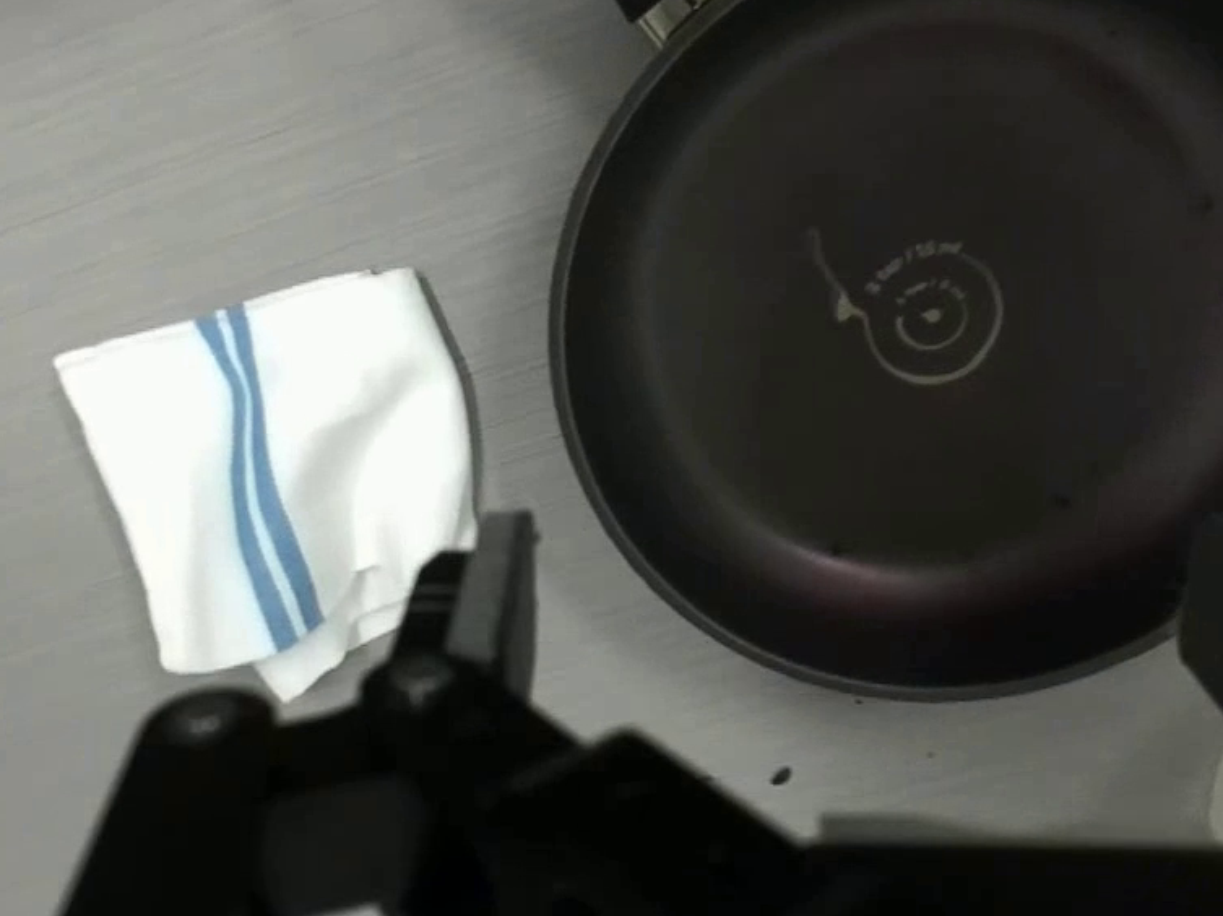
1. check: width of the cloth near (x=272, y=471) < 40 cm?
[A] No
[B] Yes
B
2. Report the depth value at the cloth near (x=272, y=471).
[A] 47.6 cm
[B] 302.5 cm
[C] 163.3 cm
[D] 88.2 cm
A
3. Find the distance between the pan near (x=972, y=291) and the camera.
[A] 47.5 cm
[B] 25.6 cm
A
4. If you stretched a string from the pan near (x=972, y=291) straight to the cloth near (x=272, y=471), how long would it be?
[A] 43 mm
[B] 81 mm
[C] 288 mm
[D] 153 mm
C
